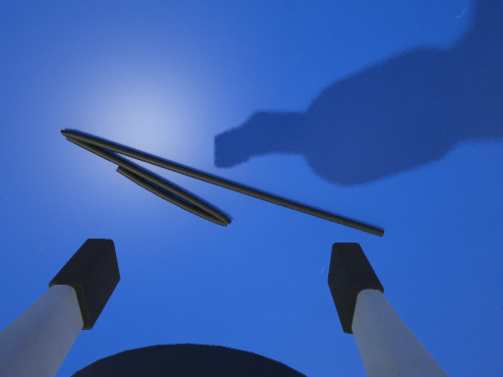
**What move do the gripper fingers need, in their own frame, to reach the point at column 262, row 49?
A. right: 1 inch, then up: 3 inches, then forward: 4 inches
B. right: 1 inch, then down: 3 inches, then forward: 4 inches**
A. right: 1 inch, then up: 3 inches, then forward: 4 inches

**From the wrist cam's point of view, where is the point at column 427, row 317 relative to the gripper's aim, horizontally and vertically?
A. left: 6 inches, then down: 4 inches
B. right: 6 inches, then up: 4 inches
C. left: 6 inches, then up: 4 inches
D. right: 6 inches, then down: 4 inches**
D. right: 6 inches, then down: 4 inches

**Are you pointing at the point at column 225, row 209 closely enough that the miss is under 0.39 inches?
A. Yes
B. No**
B. No

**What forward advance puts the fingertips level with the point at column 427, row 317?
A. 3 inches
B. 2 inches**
A. 3 inches

